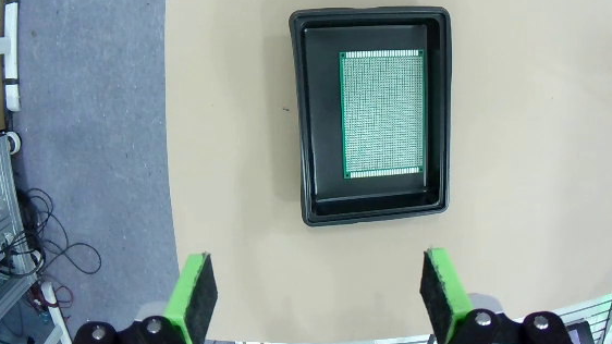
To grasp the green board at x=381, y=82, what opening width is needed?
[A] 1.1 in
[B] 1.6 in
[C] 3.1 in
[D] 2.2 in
C
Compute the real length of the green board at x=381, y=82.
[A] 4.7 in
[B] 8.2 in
A
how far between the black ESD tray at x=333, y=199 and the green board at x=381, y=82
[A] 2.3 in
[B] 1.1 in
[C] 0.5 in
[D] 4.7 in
D
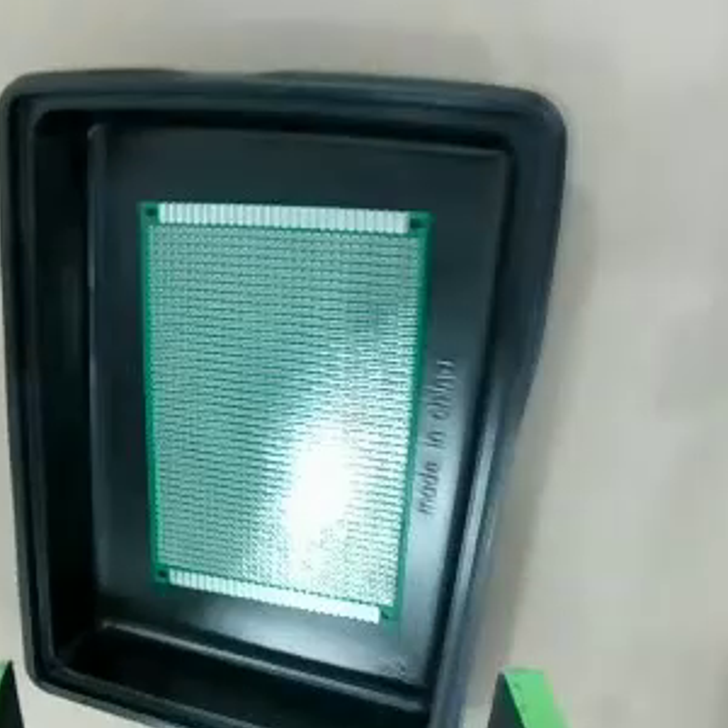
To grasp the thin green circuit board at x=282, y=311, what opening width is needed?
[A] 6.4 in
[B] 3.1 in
B
